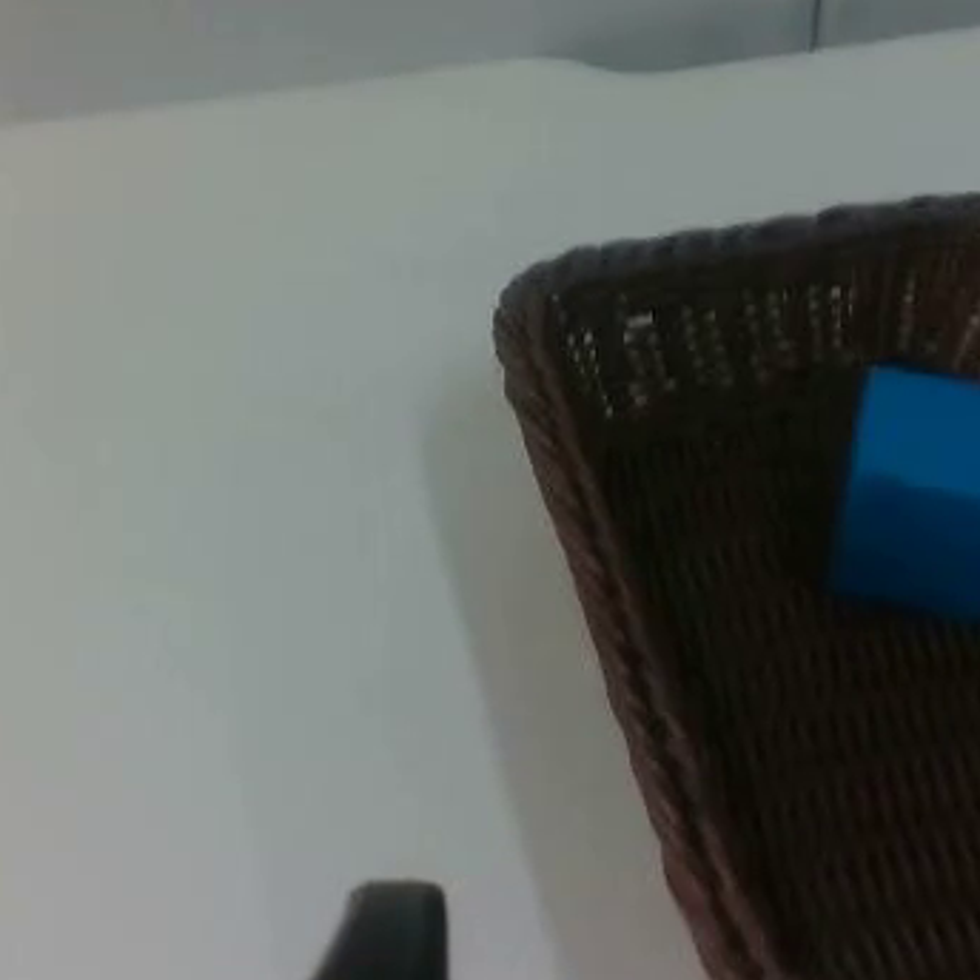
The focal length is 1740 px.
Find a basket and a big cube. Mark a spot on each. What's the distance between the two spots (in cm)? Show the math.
Basket: at (599, 574), depth ≈ 46.2 cm
Big cube: at (932, 494), depth ≈ 48.8 cm
Offset in the image plane ≈ 9.7 cm
Depth offset = 48.8 − 46.2 = 2.6 cm
Straight-line distance = √(offset in the image plane² + depth offset²) = √(9.7² + 2.6²) = 10.0 cm
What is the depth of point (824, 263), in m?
0.575
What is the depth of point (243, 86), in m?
0.777
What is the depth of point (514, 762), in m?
0.508
